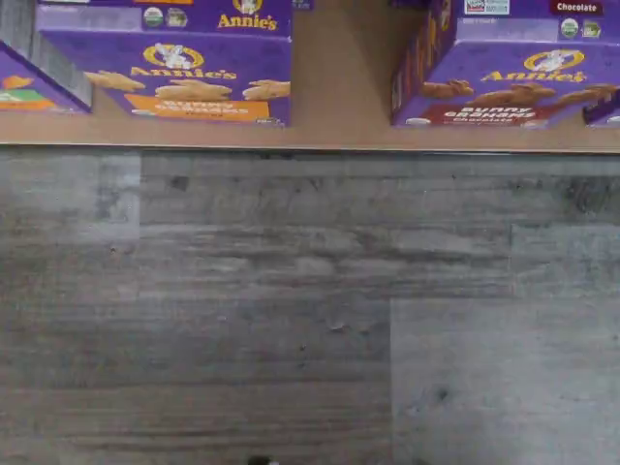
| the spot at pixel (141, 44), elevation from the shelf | 186 mm |
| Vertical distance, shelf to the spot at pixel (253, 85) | 123 mm |
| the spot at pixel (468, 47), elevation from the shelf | 194 mm |
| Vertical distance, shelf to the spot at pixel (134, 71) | 142 mm |
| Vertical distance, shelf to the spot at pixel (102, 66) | 147 mm |
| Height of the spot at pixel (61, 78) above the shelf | 68 mm |
